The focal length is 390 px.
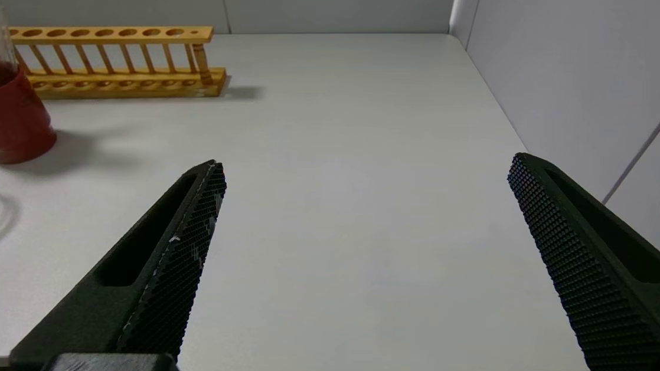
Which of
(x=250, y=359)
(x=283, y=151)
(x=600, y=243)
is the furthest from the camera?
(x=283, y=151)

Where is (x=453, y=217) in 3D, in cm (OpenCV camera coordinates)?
(12.5, 3.3, 38.8)

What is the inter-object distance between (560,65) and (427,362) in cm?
35.0

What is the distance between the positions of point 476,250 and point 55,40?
57.4 centimetres

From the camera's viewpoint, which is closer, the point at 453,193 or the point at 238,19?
the point at 453,193

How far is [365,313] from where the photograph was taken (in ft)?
1.004

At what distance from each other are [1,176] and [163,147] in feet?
0.537

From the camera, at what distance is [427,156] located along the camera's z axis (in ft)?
1.521

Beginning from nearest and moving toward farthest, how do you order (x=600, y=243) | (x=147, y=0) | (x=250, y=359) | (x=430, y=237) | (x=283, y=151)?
1. (x=600, y=243)
2. (x=250, y=359)
3. (x=430, y=237)
4. (x=283, y=151)
5. (x=147, y=0)

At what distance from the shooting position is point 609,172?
1.138 ft

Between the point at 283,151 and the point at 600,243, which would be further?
the point at 283,151

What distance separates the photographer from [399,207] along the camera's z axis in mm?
398

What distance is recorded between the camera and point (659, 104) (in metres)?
0.297

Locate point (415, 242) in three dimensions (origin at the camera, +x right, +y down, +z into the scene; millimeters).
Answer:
(81, 54, 363)

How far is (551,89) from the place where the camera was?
43.4 cm

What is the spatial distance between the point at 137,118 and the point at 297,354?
39.3 centimetres

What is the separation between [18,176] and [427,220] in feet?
1.430

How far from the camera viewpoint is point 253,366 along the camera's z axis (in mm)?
272

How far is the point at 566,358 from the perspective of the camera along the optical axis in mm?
284

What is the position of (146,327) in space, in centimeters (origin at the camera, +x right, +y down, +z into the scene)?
(-3.4, 2.7, 7.2)

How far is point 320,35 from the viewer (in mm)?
754

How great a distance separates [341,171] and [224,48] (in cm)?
40.8

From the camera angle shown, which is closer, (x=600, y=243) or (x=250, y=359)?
(x=600, y=243)
